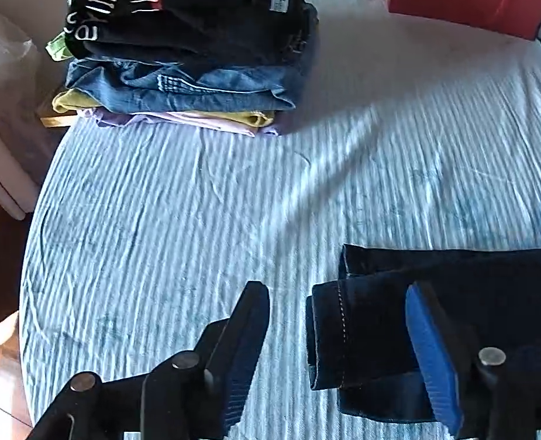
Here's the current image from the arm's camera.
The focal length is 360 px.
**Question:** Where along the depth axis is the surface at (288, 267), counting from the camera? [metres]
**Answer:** 0.322 m

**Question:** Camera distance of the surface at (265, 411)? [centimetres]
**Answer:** 26.0 cm

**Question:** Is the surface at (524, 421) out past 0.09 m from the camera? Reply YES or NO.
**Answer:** NO

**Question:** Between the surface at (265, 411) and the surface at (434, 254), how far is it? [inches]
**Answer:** 8.0 in

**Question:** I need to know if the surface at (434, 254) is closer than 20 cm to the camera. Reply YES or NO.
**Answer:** NO

